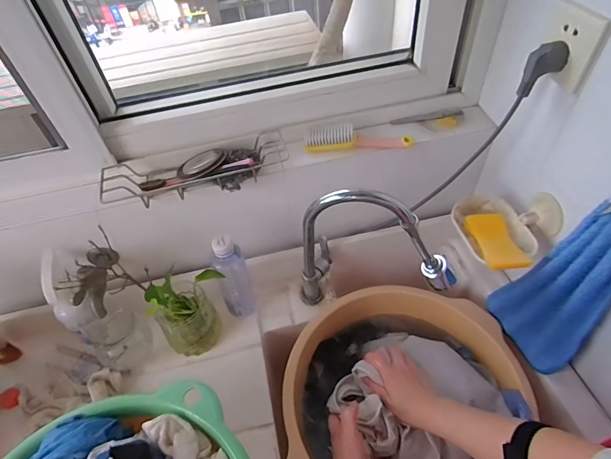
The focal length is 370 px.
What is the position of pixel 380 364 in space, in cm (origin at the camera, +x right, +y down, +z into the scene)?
(12.0, 21.7, 59.9)

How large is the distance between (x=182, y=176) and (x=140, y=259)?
0.709ft

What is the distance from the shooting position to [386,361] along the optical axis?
1.980 ft

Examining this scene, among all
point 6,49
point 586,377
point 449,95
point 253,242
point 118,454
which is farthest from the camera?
point 253,242

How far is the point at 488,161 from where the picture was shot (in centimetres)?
69.9

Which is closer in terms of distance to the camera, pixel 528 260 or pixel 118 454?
pixel 118 454

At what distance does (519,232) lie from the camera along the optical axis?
0.588 metres

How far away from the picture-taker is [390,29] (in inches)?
31.72

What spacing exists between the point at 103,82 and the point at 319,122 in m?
0.348

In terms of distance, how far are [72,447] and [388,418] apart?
418 millimetres

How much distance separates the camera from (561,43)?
0.472 metres

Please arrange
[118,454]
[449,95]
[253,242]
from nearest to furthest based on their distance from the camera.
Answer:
[118,454] < [449,95] < [253,242]

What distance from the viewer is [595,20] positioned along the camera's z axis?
0.431 meters

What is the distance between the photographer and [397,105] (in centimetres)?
67.3

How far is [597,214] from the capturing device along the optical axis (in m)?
0.466

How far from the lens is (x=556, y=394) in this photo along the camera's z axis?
23.21 inches

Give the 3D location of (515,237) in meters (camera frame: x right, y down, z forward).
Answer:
(0.334, 0.013, 0.592)

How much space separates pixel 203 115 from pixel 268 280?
1.099 feet

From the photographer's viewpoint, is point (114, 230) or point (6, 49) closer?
point (6, 49)

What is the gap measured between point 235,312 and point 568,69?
0.630 metres

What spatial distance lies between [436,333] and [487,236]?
24.5 centimetres

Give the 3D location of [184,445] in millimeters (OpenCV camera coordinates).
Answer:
(-145, 257, 445)

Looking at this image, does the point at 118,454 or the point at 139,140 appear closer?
the point at 118,454
